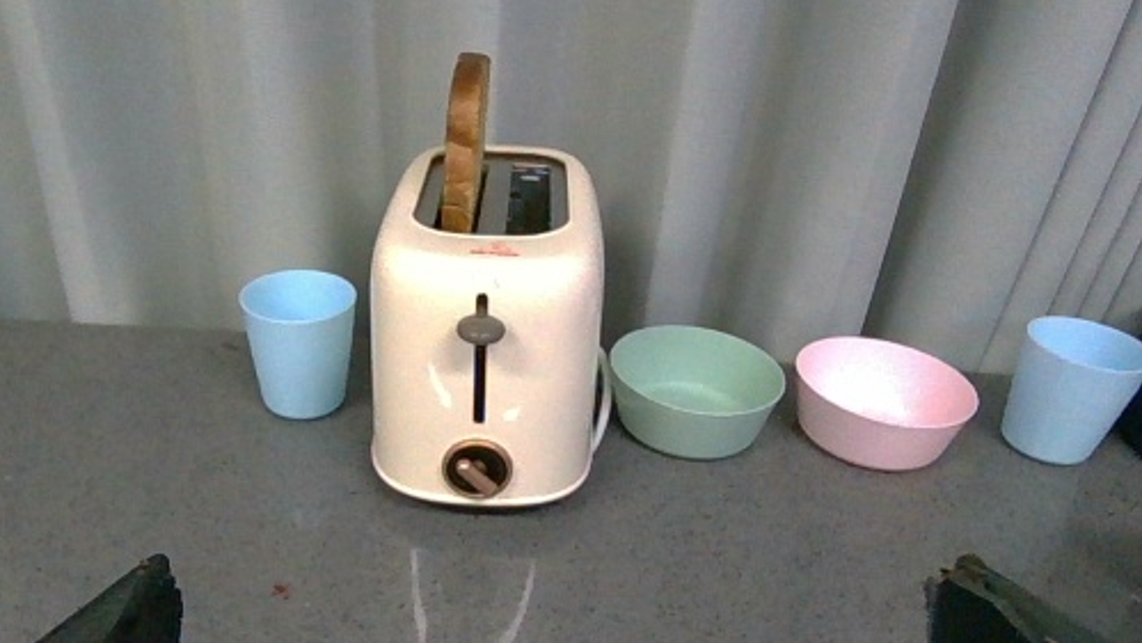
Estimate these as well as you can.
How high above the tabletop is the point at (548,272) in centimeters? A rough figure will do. 16 cm
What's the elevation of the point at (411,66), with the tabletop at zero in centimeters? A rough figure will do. 21 cm
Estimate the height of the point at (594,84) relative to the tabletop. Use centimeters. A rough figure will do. 20 cm
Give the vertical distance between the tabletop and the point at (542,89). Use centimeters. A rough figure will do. 20 cm
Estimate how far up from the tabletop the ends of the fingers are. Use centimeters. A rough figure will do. 28 cm
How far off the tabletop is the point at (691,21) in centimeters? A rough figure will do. 26 cm
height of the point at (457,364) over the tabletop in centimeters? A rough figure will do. 11 cm
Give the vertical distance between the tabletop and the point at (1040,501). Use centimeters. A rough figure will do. 0 cm
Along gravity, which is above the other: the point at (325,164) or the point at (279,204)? the point at (325,164)
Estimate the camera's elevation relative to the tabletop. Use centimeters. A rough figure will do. 35 cm
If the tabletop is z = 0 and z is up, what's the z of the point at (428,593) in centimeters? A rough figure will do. 0 cm
